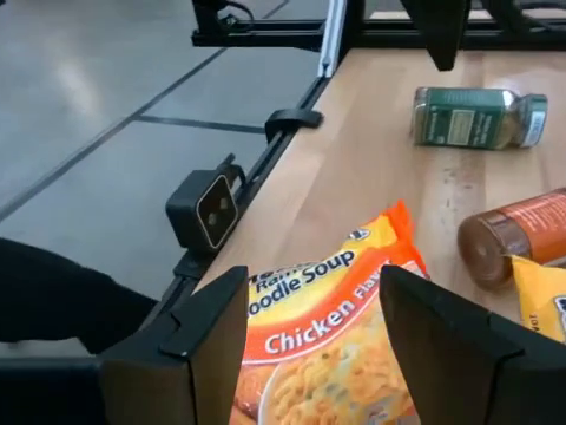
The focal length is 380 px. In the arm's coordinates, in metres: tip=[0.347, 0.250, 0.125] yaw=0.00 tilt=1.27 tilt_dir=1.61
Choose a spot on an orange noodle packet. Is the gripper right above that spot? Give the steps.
Orange noodle packet: pixel (328, 342)
Spot straight below the gripper: (329, 408)
Offset right in the image ≈ 0.003 m
Offset up in the image ≈ 0.023 m
Image right, in the arm's axes = (cos(yaw), sin(yaw)) = (cos(0.00), sin(0.00)) = (1.000, 0.000)
Image up, in the arm's axes = (-sin(yaw), cos(yaw)) = (0.000, 1.000)
Move = offset right × image right + offset up × image up = 0.003 × (1.000, 0.000) + 0.023 × (0.000, 1.000) = (0.003, 0.023) m
Target = tip + move = (0.347, 0.250) + (0.003, 0.023) = (0.350, 0.273) m
Distance to move = √(0.003² + 0.023²) = 0.023 m
Lined up (within 0.02 m)? 0.023 ≥ 0.02, so no
